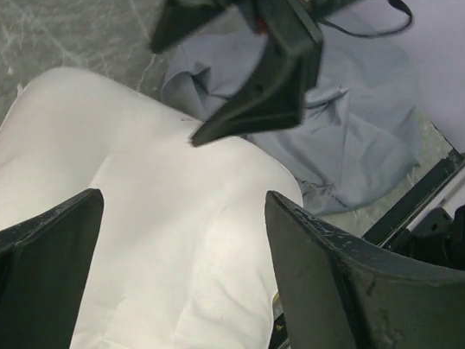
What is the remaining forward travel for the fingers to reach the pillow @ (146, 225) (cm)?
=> 8.2
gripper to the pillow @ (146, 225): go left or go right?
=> left
